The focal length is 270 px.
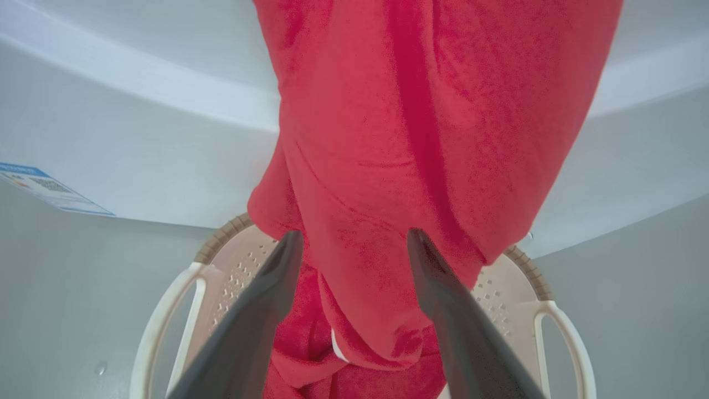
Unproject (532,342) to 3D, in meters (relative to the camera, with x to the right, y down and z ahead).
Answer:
(0.147, 0.108, 0.217)

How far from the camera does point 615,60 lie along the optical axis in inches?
4.78

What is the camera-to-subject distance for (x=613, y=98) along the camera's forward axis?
135 mm

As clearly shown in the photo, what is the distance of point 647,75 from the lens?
122 mm

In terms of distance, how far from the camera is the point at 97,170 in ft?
0.70

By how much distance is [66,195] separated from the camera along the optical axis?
255 mm

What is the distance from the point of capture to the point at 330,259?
6.00 inches

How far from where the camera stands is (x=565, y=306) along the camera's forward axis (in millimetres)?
402

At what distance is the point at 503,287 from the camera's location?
242mm

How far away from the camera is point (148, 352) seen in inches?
6.00
